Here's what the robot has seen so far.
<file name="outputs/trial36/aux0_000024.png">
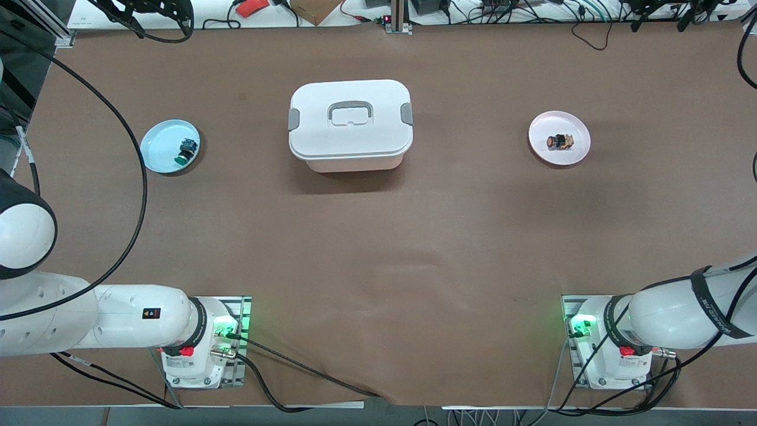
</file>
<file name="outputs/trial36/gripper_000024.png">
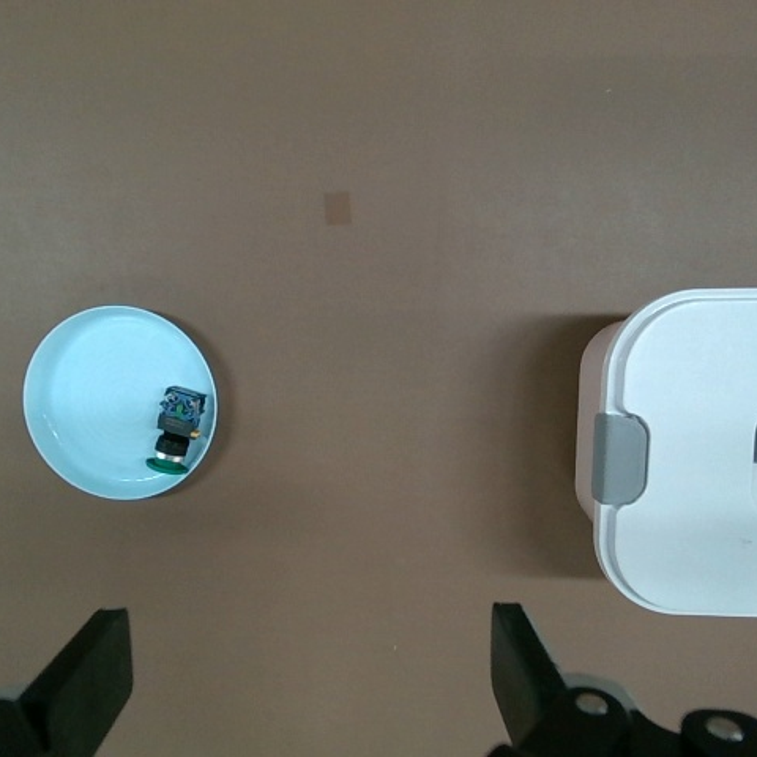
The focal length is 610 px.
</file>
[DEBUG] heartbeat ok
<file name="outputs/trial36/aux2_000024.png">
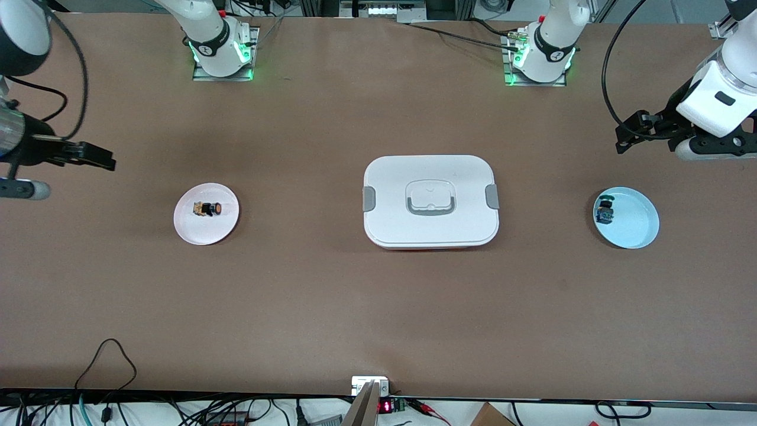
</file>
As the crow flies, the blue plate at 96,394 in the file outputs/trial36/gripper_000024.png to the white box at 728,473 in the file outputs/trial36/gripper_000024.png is 53.8cm.
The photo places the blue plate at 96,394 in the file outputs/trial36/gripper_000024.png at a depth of 58.8cm.
